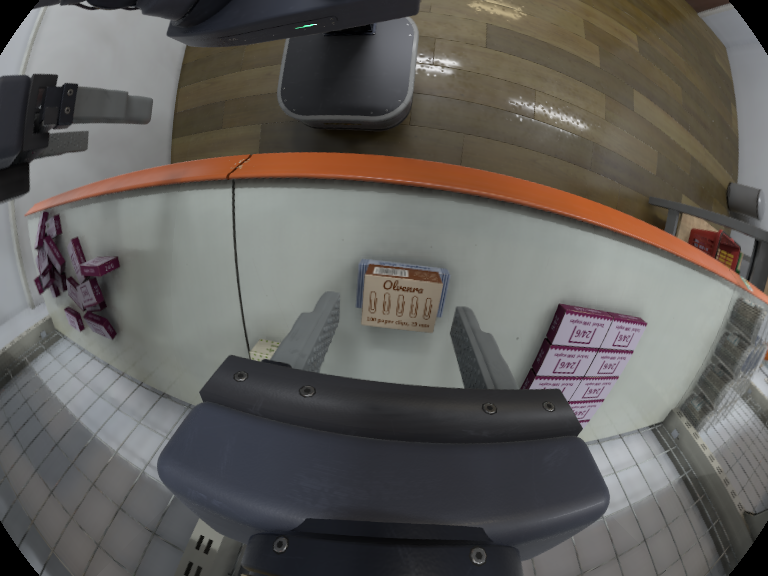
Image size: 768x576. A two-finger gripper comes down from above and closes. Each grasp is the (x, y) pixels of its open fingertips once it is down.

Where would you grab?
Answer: [[350, 254], [444, 322]]

